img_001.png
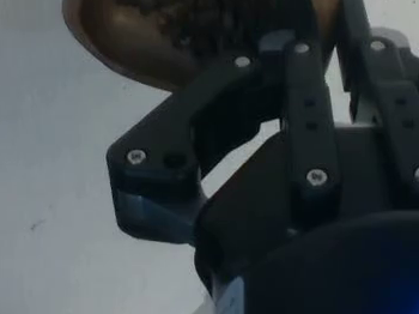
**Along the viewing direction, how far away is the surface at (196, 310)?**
around 66.2 cm

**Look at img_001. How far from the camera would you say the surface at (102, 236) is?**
around 58.7 cm

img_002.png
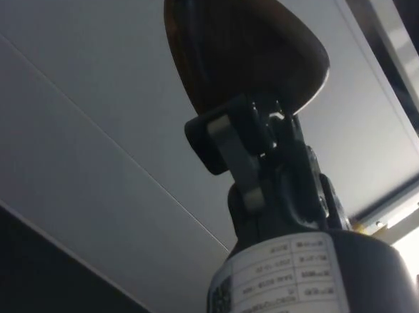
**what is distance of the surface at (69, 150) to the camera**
around 144.5 cm

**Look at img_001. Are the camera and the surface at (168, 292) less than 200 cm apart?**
yes

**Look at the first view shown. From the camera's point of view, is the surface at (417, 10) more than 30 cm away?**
yes

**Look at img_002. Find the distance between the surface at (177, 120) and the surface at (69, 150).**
around 36.9 cm

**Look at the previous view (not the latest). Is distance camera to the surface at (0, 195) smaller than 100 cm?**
yes

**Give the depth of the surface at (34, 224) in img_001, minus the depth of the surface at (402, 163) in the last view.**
-95.1 cm

